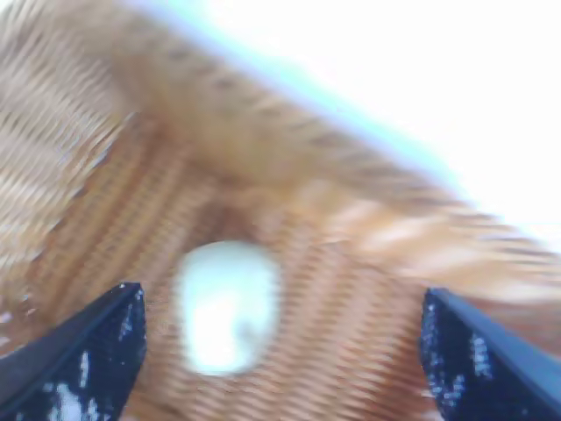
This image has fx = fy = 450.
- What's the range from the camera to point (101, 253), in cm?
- about 25.9 cm
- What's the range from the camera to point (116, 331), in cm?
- about 10.2 cm
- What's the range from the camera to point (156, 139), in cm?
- about 26.8 cm
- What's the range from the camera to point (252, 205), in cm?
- about 26.2 cm
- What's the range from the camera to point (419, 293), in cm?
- about 25.8 cm
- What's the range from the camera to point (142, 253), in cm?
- about 25.9 cm
